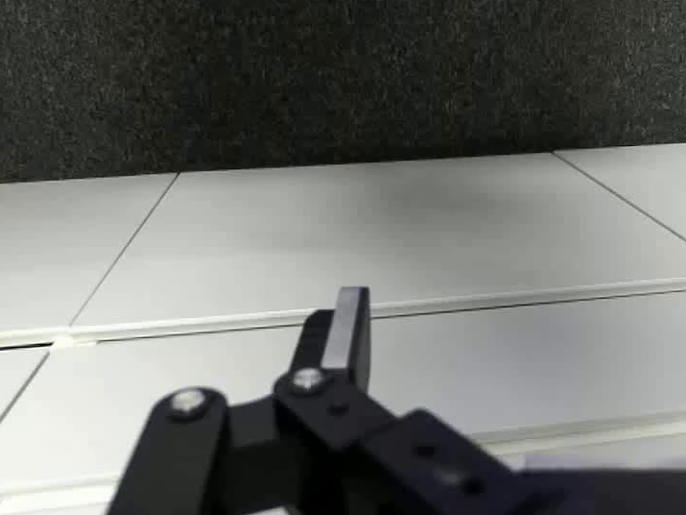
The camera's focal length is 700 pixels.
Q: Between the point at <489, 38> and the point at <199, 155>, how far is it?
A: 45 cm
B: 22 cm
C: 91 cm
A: A
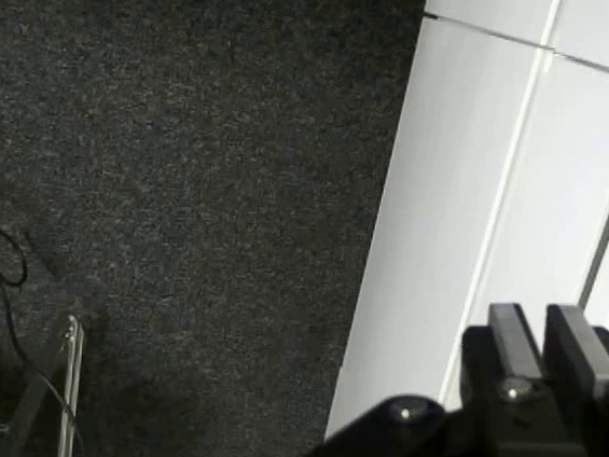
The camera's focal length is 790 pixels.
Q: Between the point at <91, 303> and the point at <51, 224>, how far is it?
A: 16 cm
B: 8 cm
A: A
